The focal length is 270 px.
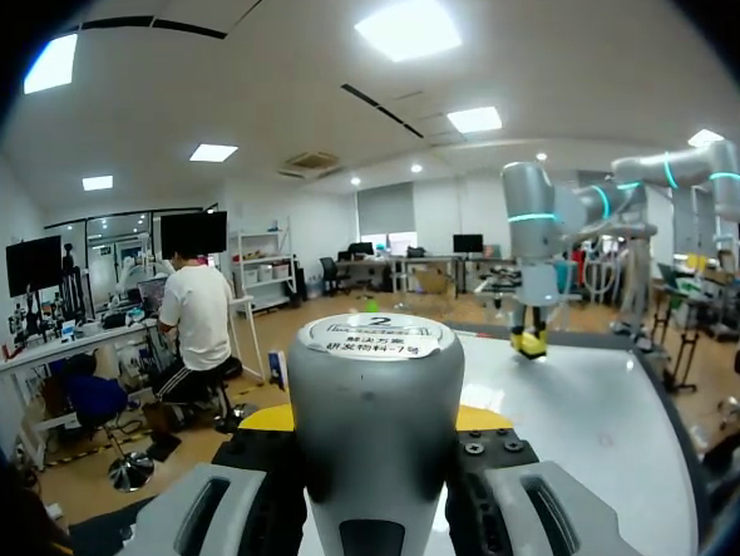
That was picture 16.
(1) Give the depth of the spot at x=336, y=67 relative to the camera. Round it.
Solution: 1.8 metres
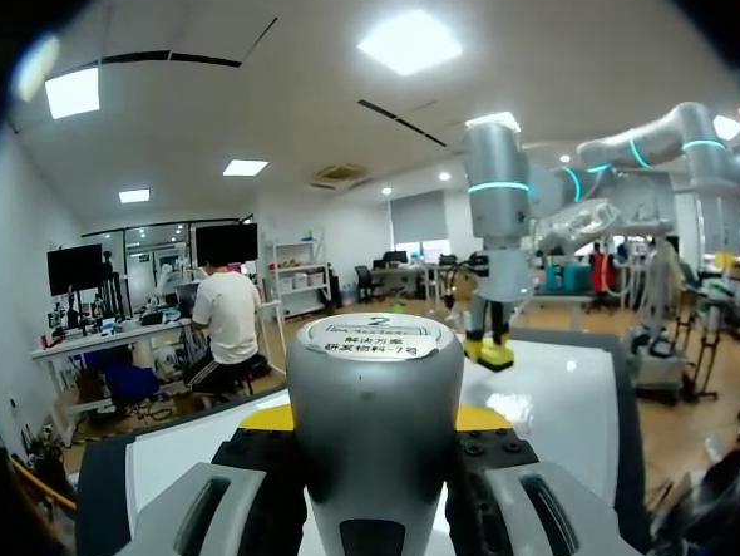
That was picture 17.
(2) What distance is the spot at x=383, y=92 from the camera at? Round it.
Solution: 2.1 metres
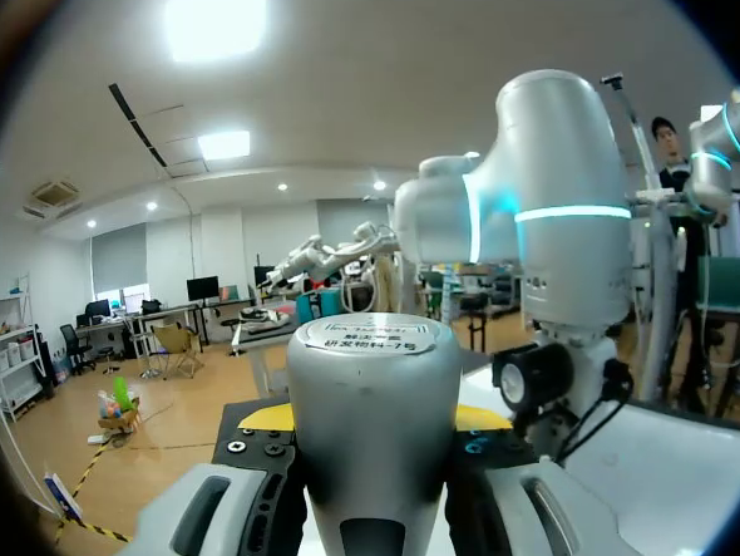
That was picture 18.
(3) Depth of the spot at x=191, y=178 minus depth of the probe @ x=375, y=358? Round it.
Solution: 2.9 metres
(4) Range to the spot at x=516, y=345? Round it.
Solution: 2.6 metres
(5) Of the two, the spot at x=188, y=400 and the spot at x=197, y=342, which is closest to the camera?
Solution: the spot at x=188, y=400
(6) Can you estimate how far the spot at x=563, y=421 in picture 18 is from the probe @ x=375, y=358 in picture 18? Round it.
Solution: 0.2 metres
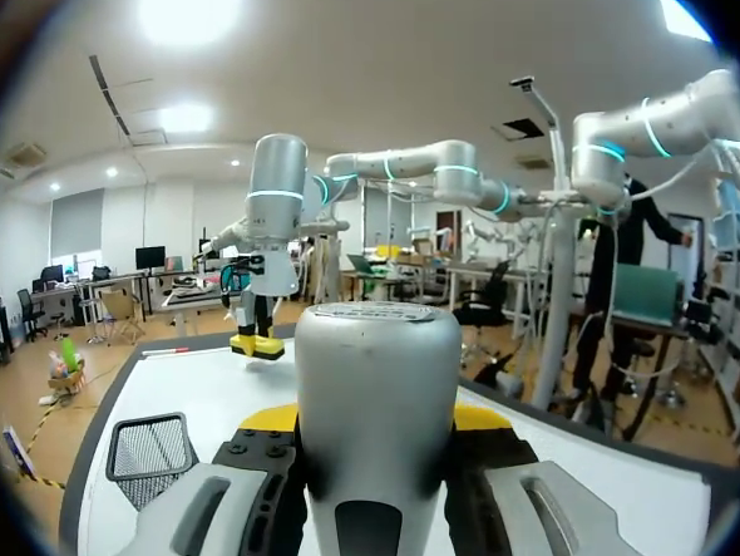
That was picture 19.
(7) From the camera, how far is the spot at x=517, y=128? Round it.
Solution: 2.6 metres
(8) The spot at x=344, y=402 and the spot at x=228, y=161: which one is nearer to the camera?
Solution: the spot at x=344, y=402
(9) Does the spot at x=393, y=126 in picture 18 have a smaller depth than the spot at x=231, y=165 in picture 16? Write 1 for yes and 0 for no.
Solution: 1
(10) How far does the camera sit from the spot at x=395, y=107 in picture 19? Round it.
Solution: 2.6 metres
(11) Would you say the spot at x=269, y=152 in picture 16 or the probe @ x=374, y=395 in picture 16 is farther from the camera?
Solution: the spot at x=269, y=152 in picture 16
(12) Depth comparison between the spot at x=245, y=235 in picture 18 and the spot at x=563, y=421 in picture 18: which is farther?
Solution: the spot at x=245, y=235 in picture 18
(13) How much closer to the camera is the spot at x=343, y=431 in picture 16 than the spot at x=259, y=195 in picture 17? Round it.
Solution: 4.8 metres
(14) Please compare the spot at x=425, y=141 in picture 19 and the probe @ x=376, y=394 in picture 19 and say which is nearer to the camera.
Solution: the probe @ x=376, y=394 in picture 19
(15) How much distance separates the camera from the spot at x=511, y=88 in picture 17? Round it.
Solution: 1.9 metres
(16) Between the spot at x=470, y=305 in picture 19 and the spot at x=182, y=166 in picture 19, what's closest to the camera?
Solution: the spot at x=470, y=305 in picture 19
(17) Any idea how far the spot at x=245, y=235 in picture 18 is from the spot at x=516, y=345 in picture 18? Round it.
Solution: 4.7 metres
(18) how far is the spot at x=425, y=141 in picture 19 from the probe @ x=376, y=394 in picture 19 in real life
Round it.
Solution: 4.1 metres
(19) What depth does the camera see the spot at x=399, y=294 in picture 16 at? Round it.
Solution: 5.2 metres
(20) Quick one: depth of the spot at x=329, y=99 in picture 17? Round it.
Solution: 2.2 metres
